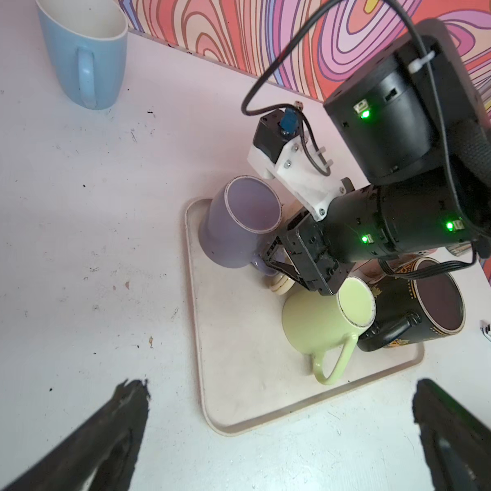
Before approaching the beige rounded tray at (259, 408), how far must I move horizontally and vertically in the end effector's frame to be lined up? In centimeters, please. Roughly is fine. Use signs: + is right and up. (-2, -21)
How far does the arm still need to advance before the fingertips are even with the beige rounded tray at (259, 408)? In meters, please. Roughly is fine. 0.14
